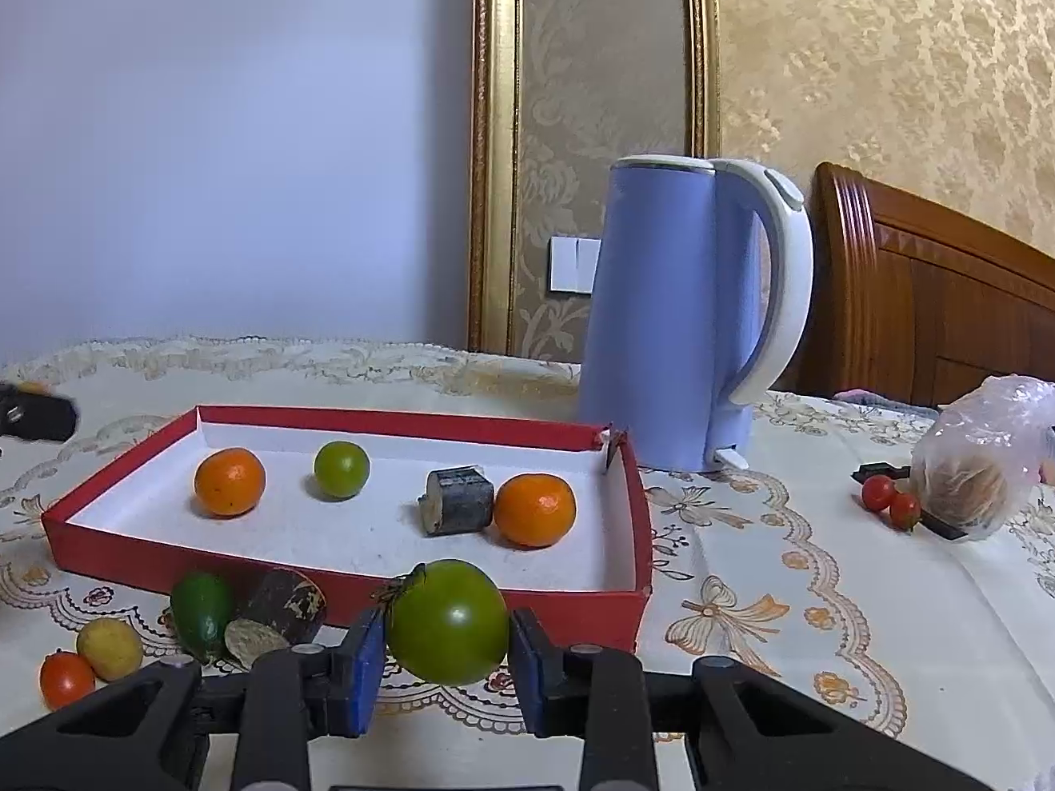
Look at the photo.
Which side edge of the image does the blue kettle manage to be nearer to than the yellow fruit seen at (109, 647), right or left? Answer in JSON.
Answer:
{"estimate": "right"}
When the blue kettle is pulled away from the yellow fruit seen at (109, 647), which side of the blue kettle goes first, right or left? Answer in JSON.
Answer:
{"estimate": "right"}
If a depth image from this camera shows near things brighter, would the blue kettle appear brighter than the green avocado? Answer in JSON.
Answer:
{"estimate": "no"}
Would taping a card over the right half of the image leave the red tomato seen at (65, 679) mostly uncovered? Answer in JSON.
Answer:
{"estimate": "yes"}
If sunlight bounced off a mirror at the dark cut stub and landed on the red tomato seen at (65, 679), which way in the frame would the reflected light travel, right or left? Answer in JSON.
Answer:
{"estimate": "left"}
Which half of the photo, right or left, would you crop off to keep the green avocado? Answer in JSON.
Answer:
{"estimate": "right"}
